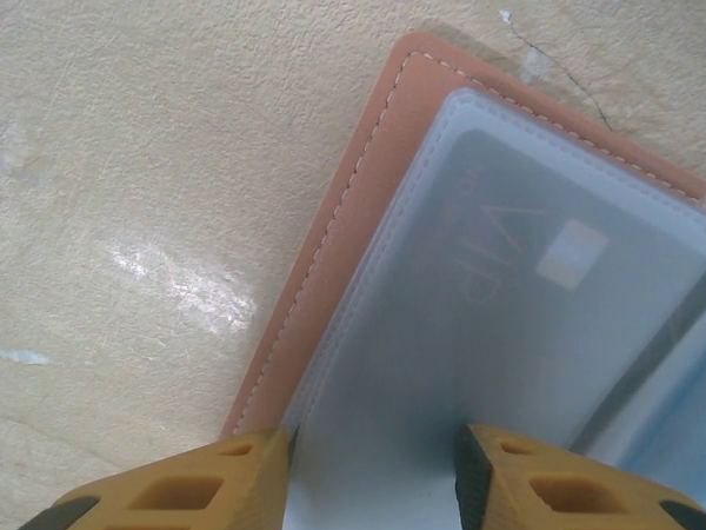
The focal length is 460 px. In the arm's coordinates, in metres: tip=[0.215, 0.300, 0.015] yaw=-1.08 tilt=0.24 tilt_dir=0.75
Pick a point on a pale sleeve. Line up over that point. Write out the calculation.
Pale sleeve: at (387, 401)
Where the gripper would land: (377, 443)
Error right in the picture ~ 0.002 m
Error up in the picture ~ 0.009 m
Picture right, in the arm's axes = (cos(yaw), sin(yaw)) = (cos(-1.08), sin(-1.08)) = (0.471, -0.882)
Picture up, in the arm's axes = (-sin(yaw), cos(yaw)) = (0.882, 0.471)
Move = error right * picture right + error up * picture up = 0.002 * (0.471, -0.882) + 0.009 * (0.882, 0.471) = (0.009, 0.002) m
Target = tip + move = (0.215, 0.300) + (0.009, 0.002) = (0.224, 0.302) m
Length of the move = sqrt(0.009**2 + 0.002**2) = 0.009 m
Lined up to begin with (within 0.02 m)? 0.009 < 0.02, so yes
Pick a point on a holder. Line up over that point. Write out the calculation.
Holder: at (341, 225)
Where the gripper would land: (377, 443)
Error right in the picture ~ -0.007 m
Error up in the picture ~ 0.044 m
Picture right, in the arm's axes = (cos(yaw), sin(yaw)) = (cos(-1.08), sin(-1.08)) = (0.471, -0.882)
Picture up, in the arm's axes = (-sin(yaw), cos(yaw)) = (0.882, 0.471)
Move = error right * picture right + error up * picture up = -0.007 * (0.471, -0.882) + 0.044 * (0.882, 0.471) = (0.036, 0.027) m
Target = tip + move = (0.215, 0.300) + (0.036, 0.027) = (0.251, 0.327) m
Length of the move = sqrt(0.036**2 + 0.027**2) = 0.045 m
Lined up to begin with (within 0.02 m)? 0.045 >= 0.02, so no
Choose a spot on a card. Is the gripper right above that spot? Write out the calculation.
Card: at (553, 306)
Where the gripper would land: (377, 443)
Error right in the picture ~ 0.033 m
Error up in the picture ~ 0.029 m
Picture right, in the arm's axes = (cos(yaw), sin(yaw)) = (cos(-1.08), sin(-1.08)) = (0.471, -0.882)
Picture up, in the arm's axes = (-sin(yaw), cos(yaw)) = (0.882, 0.471)
Move = error right * picture right + error up * picture up = 0.033 * (0.471, -0.882) + 0.029 * (0.882, 0.471) = (0.041, -0.015) m
Target = tip + move = (0.215, 0.300) + (0.041, -0.015) = (0.256, 0.285) m
Length of the move = sqrt(0.041**2 + (-0.015)**2) = 0.044 m
Lined up (within 0.02 m)? 0.044 >= 0.02, so no
